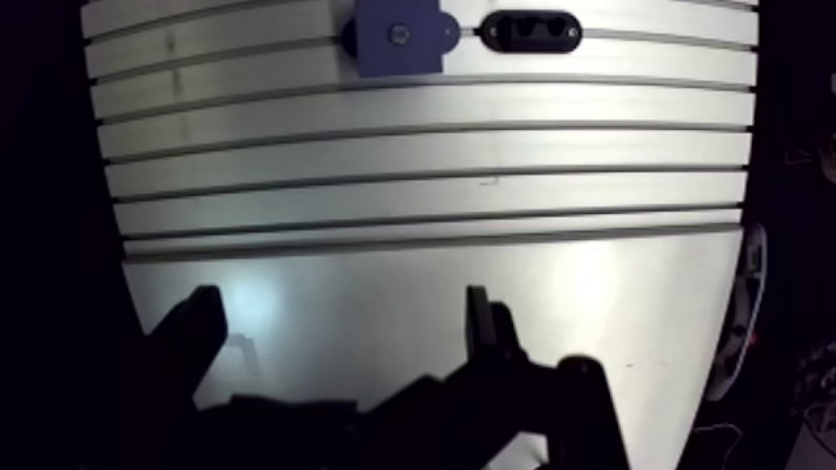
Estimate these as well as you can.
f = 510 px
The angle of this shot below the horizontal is 70°.
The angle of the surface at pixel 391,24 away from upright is 87°.
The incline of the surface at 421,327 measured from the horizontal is 0°.
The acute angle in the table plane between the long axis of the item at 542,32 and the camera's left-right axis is 4°.
